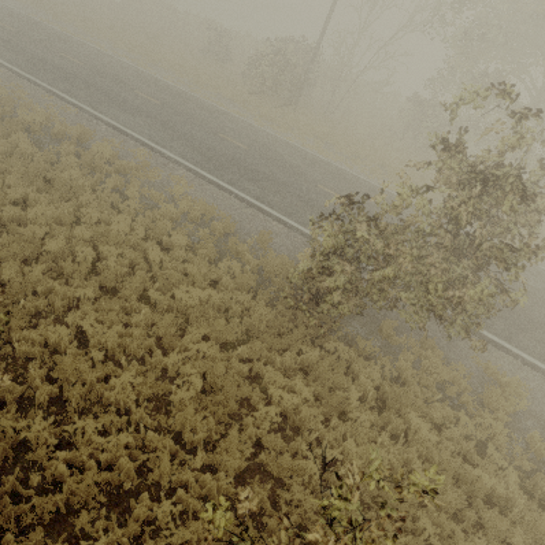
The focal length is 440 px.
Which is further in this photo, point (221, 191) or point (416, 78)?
point (416, 78)

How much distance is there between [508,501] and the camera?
920cm

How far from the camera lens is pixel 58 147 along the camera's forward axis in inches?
548

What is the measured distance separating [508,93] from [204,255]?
7597 mm

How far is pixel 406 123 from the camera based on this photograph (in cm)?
2725

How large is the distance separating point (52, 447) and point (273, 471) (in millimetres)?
3668

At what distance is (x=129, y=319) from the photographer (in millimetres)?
9314

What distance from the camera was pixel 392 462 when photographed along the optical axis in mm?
8690

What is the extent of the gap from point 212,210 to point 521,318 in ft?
33.3

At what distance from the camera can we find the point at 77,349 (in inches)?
318

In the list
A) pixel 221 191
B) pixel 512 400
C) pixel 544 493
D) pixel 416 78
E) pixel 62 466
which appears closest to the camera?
pixel 62 466

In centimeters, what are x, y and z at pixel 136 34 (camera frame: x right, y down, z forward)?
(-950, -1651, 2892)

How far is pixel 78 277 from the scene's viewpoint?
9543mm

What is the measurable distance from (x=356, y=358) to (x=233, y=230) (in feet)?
16.8

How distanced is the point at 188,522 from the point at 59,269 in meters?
6.33

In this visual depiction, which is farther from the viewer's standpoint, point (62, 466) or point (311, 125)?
point (311, 125)

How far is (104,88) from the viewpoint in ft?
62.1

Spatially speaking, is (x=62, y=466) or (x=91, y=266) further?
(x=91, y=266)

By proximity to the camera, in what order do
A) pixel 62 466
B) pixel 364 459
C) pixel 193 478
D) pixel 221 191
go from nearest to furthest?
1. pixel 62 466
2. pixel 193 478
3. pixel 364 459
4. pixel 221 191

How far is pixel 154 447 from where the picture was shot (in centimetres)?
712
